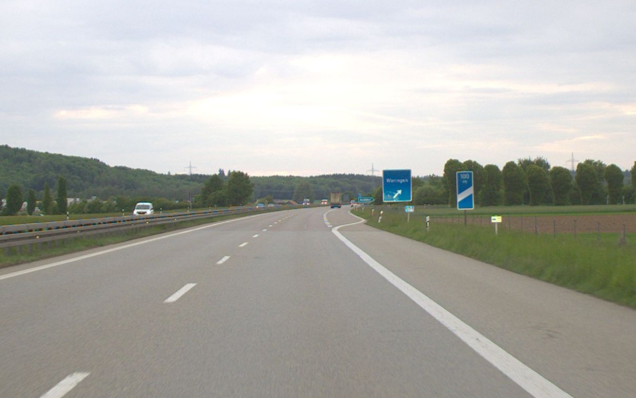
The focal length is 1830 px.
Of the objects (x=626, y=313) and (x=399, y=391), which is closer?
(x=399, y=391)

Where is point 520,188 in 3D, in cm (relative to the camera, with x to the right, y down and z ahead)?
(666, -33, 6020)

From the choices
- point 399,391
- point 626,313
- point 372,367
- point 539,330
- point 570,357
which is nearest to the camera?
point 399,391

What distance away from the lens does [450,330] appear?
69.1ft

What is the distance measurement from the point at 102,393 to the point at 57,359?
2.97 meters

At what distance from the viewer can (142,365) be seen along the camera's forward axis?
16428 millimetres

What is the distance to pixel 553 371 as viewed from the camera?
16255 millimetres

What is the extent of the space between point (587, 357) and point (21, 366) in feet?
17.8

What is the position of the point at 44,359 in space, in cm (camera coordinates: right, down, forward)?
(-254, 148, 1693)

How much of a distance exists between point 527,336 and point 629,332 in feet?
5.11

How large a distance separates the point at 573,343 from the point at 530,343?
1.50 feet

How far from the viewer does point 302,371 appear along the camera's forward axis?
1613cm

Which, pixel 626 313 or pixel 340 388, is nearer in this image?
pixel 340 388

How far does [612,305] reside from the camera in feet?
86.5

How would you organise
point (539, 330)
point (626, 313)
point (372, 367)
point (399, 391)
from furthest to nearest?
1. point (626, 313)
2. point (539, 330)
3. point (372, 367)
4. point (399, 391)

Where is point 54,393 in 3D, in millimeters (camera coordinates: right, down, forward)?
(-2010, 1474, 13897)

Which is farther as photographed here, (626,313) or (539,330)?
(626,313)

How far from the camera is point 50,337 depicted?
1930cm

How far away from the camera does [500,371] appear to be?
16.2m

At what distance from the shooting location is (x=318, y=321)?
22559 millimetres

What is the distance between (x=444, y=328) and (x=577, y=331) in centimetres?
156

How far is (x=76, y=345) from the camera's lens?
18573 mm

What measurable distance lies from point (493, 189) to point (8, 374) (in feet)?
190
